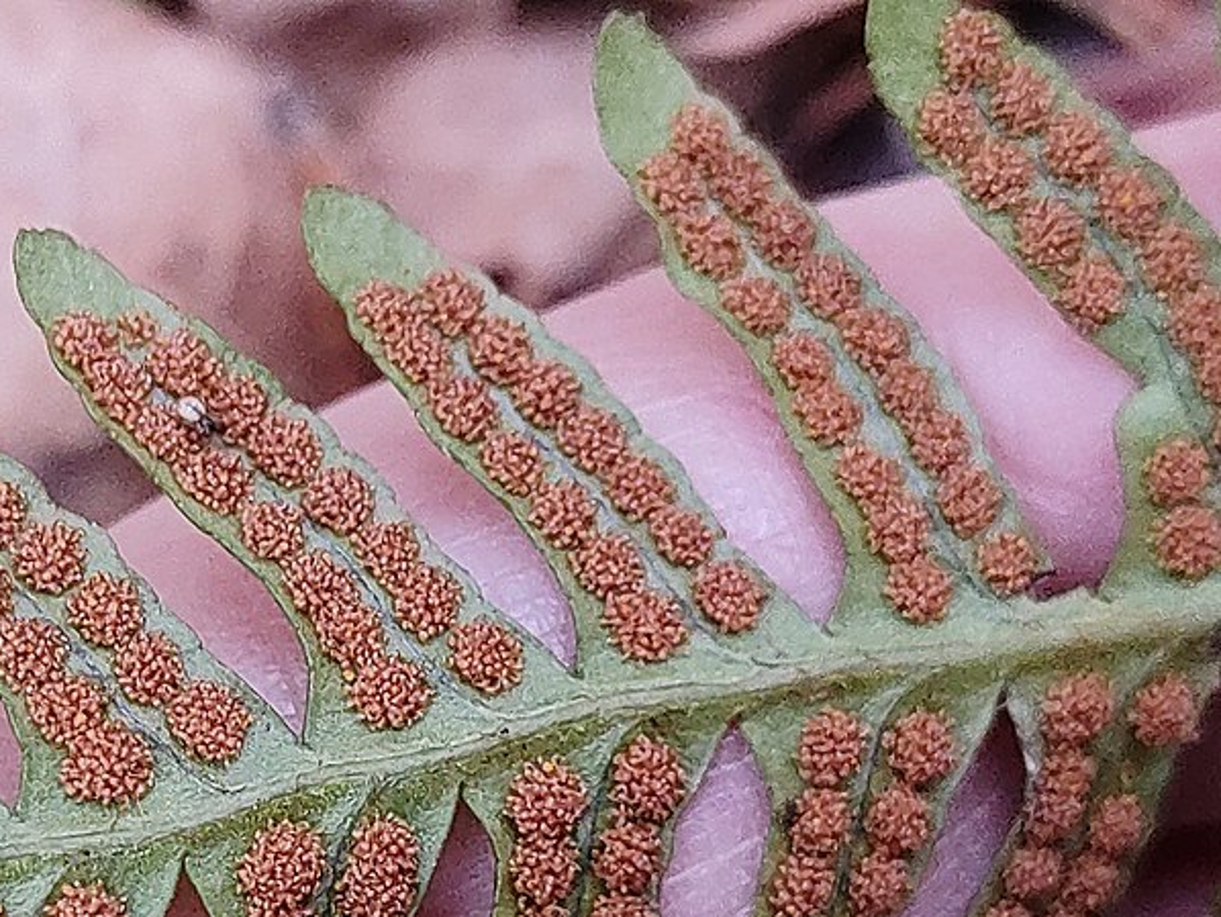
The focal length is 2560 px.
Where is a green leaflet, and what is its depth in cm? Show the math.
Position in the image: (809, 315)
Edges: (605, 25), (1001, 593)
Size in the image = √((1001 - 605)² + (593 - 25)²) = 692 px
Physical size ≈ 2.5 cm
Depth = focal length · physical size / size in the image = 2560 · 2.5 / 692 = 9.2 cm
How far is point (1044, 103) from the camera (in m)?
0.093
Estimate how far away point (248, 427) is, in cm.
9.1
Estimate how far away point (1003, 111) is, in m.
0.093
